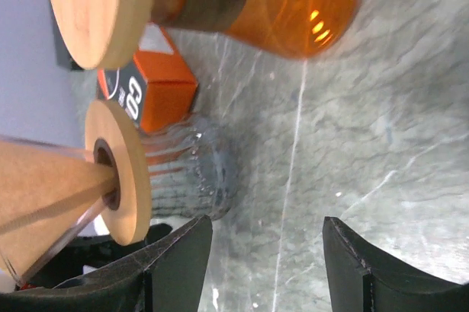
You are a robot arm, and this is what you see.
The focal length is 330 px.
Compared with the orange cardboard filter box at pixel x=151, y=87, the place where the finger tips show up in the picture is lower.
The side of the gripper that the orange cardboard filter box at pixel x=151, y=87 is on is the left.
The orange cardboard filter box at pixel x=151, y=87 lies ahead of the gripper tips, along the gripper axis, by 18.5 cm.
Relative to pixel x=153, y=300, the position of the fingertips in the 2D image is higher.
